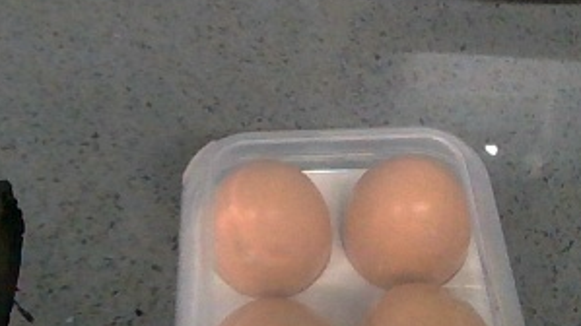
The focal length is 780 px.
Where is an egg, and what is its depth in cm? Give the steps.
Pixel: (409, 220)
Opposite edges: (401, 158), (410, 282)
Span in the image = √((410 - 401)² + (282 - 158)²) = 124 px
Real span ≈ 3.8 cm
Distance = focal length × real span / span in the image = 780 × 3.8 / 124 = 23.9 cm
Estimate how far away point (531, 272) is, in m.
0.291
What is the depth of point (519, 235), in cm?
30.2
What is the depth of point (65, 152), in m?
0.324
